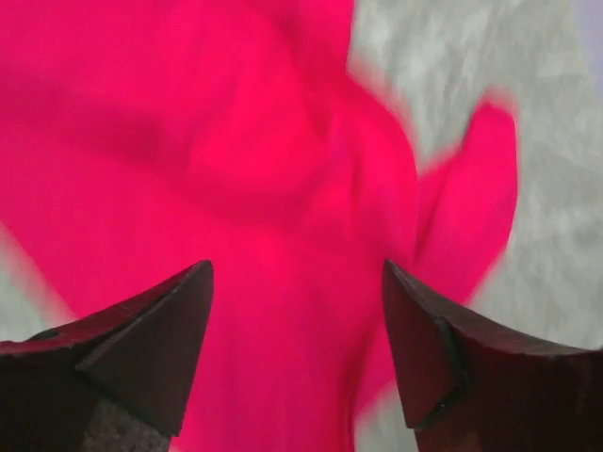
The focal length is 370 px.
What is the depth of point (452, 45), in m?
0.31
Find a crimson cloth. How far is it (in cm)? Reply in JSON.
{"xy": [179, 132], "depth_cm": 26.3}
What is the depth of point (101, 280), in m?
0.26
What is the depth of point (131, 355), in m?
0.08
